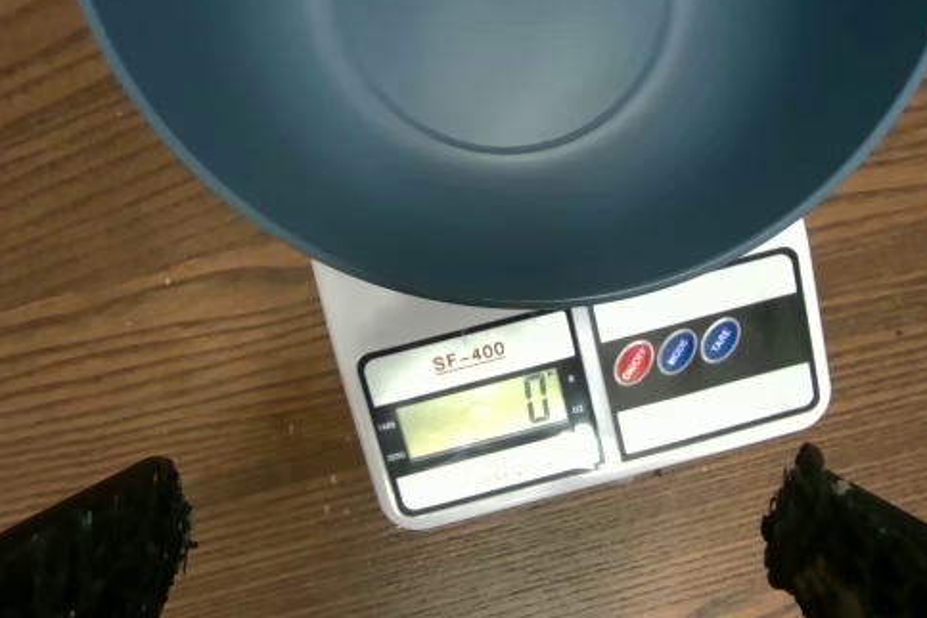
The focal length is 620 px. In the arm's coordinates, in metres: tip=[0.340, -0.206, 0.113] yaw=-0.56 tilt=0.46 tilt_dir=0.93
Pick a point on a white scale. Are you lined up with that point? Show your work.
White scale: pixel (521, 406)
Where the gripper would land: (475, 384)
Error right in the picture: about 0.014 m
Error up in the picture: about -0.008 m
Picture right, in the arm's axes = (cos(yaw), sin(yaw)) = (cos(-0.56), sin(-0.56)) = (0.847, -0.531)
Picture up, in the arm's axes = (-sin(yaw), cos(yaw)) = (0.531, 0.847)
Move = error right * picture right + error up * picture up = 0.014 * (0.847, -0.531) + (-0.008) * (0.531, 0.847) = (0.008, -0.014) m
Target = tip + move = (0.340, -0.206) + (0.008, -0.014) = (0.348, -0.220) m
Length of the move = sqrt(0.008^2 + (-0.014)^2) = 0.016 m
Lined up (within 0.02 m)? 0.016 < 0.02, so yes
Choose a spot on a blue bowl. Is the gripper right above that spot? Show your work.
Blue bowl: pixel (521, 113)
Where the gripper would land: (475, 384)
Error right in the picture: about 0.012 m
Error up in the picture: about 0.081 m
Picture right, in the arm's axes = (cos(yaw), sin(yaw)) = (cos(-0.56), sin(-0.56)) = (0.847, -0.531)
Picture up, in the arm's axes = (-sin(yaw), cos(yaw)) = (0.531, 0.847)
Move = error right * picture right + error up * picture up = 0.012 * (0.847, -0.531) + 0.081 * (0.531, 0.847) = (0.053, 0.062) m
Target = tip + move = (0.340, -0.206) + (0.053, 0.062) = (0.393, -0.144) m
Length of the move = sqrt(0.053^2 + 0.062^2) = 0.082 m
Lined up (within 0.02 m)? 0.082 >= 0.02, so no
